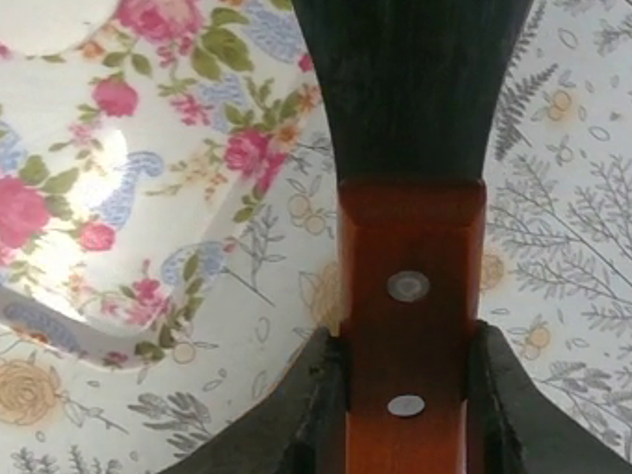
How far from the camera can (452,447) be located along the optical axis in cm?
14.8

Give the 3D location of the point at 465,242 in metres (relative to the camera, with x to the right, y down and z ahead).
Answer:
(0.023, 0.001, 0.120)

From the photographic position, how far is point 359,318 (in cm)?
13.1

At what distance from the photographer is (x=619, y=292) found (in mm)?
370

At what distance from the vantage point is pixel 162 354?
1.054ft

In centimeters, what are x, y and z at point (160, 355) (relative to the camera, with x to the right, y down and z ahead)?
(-5.9, 4.6, 32.1)

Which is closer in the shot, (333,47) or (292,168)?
(333,47)

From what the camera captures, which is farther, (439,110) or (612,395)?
(612,395)

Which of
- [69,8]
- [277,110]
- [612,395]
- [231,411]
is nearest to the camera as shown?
[69,8]

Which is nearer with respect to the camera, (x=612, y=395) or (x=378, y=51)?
(x=378, y=51)

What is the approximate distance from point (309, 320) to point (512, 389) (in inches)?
9.52

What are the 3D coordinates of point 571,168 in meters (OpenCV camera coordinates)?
(0.116, -0.031, 0.355)

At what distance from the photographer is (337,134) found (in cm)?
11.7

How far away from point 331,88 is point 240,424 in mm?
46

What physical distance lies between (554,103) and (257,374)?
0.176 m

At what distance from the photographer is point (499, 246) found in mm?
356

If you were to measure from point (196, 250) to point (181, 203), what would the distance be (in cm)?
1.9

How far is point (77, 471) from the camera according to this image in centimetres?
34.3

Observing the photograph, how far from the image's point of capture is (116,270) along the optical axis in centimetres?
32.7

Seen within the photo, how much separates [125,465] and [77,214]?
0.354 ft

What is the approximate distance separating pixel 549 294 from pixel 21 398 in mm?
230

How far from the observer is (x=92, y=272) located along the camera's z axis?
1.068ft

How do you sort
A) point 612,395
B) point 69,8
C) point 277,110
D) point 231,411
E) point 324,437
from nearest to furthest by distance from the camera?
point 324,437, point 69,8, point 277,110, point 231,411, point 612,395
